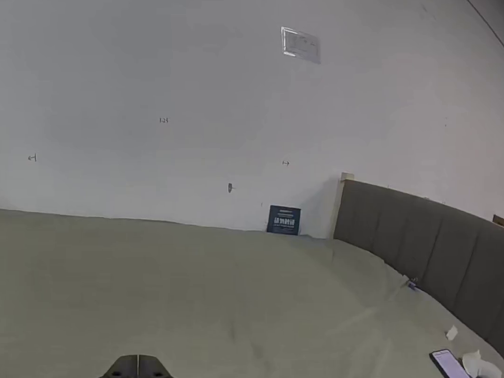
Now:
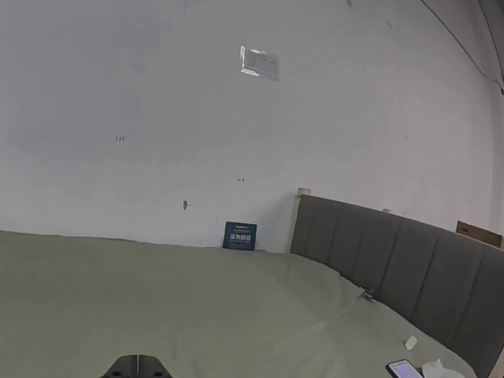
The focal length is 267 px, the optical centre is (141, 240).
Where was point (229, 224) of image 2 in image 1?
[273, 208]
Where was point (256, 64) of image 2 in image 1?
[298, 46]
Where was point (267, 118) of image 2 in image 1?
[309, 100]
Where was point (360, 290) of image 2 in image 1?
[404, 278]
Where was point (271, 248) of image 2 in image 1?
[315, 233]
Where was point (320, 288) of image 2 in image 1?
[366, 275]
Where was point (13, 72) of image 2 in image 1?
[51, 56]
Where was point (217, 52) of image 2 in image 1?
[257, 33]
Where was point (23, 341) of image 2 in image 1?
[79, 322]
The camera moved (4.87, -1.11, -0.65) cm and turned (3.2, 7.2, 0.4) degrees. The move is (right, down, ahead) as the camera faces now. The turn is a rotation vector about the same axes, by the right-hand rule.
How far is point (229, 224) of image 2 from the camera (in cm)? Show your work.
In image 1: (273, 208)
Lens distortion: too large to triangulate
Estimated depth ≈ 130.3 cm
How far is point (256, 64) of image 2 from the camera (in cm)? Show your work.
In image 1: (298, 46)
Lens distortion: too large to triangulate
Estimated depth ≈ 109.9 cm
